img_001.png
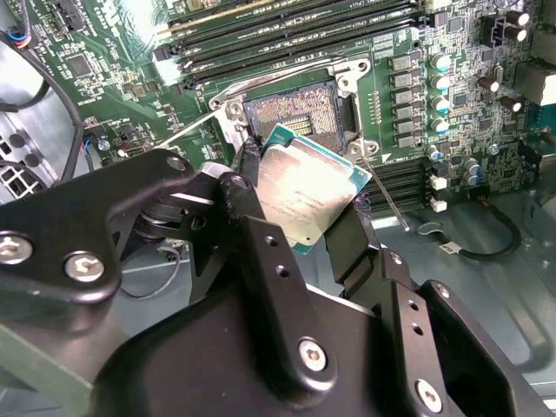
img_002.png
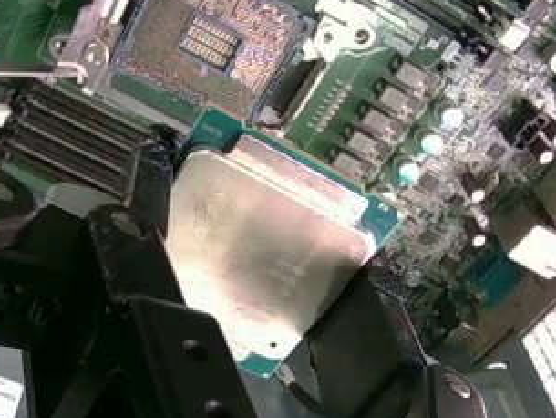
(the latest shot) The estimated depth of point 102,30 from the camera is 26 centimeters.
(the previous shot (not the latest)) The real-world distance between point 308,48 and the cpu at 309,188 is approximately 10 centimeters.
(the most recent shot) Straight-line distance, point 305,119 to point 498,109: 7 centimeters.
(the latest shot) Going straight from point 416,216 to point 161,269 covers 22 centimeters.
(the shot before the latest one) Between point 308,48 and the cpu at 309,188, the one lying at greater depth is point 308,48.
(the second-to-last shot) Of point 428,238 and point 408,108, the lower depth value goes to point 408,108.
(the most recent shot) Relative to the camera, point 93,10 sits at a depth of 25 centimeters.
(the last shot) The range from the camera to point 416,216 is 31 centimeters.
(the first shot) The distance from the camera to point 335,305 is 9 centimeters.
